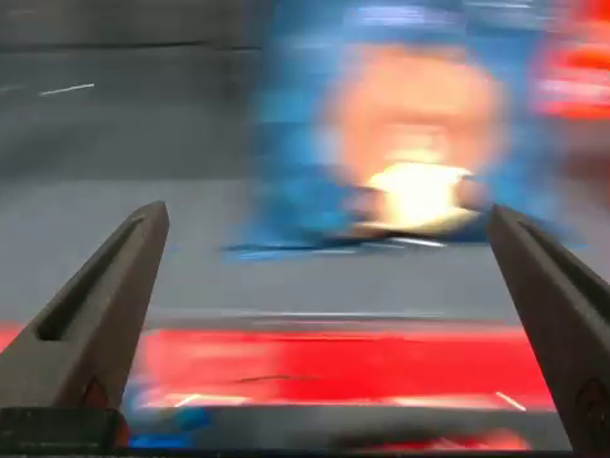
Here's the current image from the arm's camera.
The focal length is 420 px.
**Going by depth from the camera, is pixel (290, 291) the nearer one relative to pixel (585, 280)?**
No.

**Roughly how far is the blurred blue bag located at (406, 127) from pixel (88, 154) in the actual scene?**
0.253 m.

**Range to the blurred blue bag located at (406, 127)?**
0.197 m.

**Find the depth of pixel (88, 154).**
0.323 m.

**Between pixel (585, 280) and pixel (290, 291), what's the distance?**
0.145 m.

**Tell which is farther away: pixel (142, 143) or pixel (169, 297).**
Pixel (142, 143).

